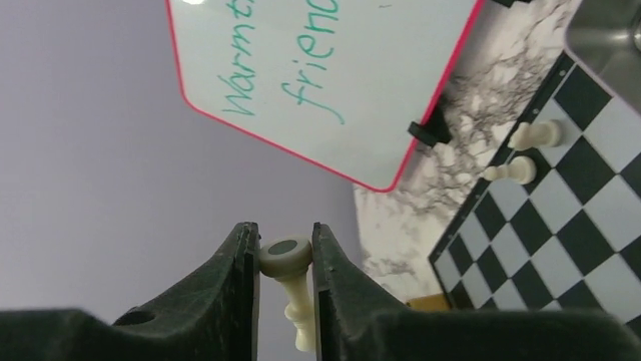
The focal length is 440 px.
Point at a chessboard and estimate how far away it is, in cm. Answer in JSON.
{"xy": [599, 239], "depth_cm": 25.3}
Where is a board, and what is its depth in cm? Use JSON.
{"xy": [323, 19], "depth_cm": 39.0}
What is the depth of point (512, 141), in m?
0.271
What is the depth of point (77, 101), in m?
0.683
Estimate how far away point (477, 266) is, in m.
0.374
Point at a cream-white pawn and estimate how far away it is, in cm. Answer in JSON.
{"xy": [520, 169], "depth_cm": 29.8}
